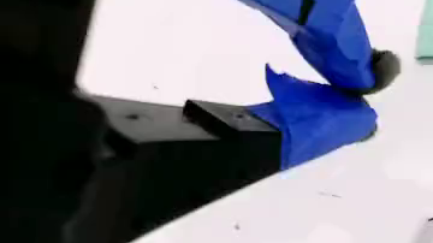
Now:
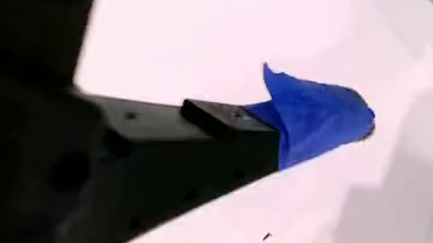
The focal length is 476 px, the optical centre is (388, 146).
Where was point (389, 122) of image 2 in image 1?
out of view
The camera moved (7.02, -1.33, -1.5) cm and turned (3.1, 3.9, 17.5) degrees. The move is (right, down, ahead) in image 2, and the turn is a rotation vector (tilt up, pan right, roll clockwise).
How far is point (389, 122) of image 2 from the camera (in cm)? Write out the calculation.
In image 1: out of view, so can't triangulate
Depth ~ 17.2 cm
